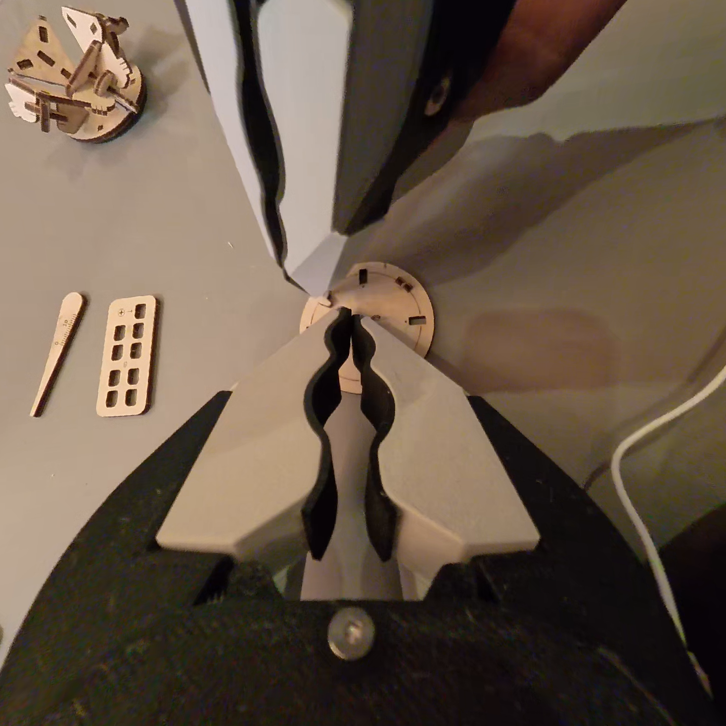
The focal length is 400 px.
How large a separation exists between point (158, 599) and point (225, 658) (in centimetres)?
1.6

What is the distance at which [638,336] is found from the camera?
134 mm

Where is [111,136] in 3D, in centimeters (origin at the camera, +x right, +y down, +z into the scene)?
(-13.3, -11.9, 20.9)

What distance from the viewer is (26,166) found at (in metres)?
0.222

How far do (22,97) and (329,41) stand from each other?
22.7cm

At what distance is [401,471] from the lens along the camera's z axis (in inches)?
3.04

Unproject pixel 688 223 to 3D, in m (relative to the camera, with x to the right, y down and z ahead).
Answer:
(0.112, -0.048, 0.139)

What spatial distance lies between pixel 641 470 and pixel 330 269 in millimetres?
114

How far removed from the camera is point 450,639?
0.164 feet

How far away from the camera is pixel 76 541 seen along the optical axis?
65mm

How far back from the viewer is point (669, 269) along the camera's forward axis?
0.448 ft

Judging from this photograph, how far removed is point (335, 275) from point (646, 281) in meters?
0.107

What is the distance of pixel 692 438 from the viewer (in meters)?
0.124

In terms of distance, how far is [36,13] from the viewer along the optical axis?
0.253 meters

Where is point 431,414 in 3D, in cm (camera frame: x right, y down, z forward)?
(1.5, 1.2, 9.1)

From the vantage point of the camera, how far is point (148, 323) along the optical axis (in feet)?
0.577

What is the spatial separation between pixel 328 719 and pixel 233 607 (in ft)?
0.058
